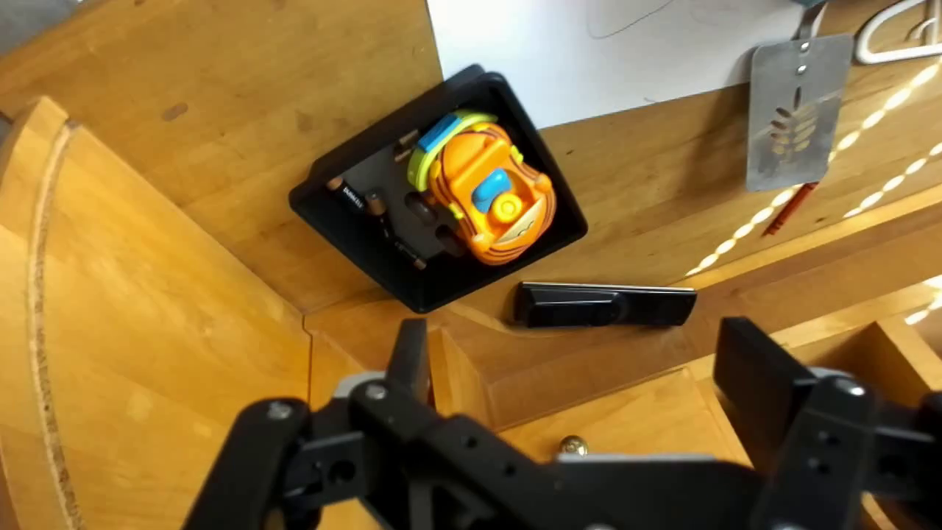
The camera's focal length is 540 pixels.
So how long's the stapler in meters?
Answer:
About 0.19 meters.
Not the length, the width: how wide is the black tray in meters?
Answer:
Probably around 0.17 meters.
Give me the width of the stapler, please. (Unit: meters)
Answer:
About 0.05 meters.
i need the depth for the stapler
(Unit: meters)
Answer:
About 0.55 meters.
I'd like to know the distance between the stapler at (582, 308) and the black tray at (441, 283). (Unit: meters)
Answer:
Roughly 0.16 meters in a straight line.
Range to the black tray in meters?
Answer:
It's 0.48 meters away.
